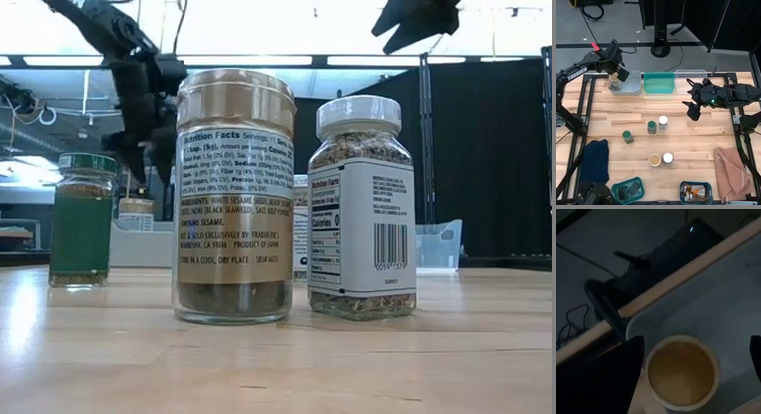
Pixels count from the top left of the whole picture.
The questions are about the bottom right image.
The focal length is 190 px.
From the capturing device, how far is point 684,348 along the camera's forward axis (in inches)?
5.74

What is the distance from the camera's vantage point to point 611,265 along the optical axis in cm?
123.6

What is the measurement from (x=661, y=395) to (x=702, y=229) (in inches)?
23.89

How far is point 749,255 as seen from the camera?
7.82 inches

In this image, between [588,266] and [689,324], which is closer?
[689,324]

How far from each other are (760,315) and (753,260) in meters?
0.073

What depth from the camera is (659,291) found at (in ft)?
0.840

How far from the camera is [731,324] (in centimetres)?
24.2

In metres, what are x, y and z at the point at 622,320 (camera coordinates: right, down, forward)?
(-0.047, 0.012, 0.253)

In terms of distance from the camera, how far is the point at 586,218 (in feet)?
4.343

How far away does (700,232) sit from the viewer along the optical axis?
0.620 meters

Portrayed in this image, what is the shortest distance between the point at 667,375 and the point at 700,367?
2.7 centimetres

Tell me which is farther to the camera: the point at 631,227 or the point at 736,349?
the point at 631,227

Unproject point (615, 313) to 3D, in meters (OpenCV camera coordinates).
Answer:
(-0.056, 0.002, 0.253)

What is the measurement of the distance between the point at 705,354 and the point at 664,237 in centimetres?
114.3

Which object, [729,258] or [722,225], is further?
[722,225]

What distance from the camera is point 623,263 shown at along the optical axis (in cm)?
121.6

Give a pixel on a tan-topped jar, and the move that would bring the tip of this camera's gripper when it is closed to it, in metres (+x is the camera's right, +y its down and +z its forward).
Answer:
[682, 371], offset (-0.005, 0.028, 0.039)
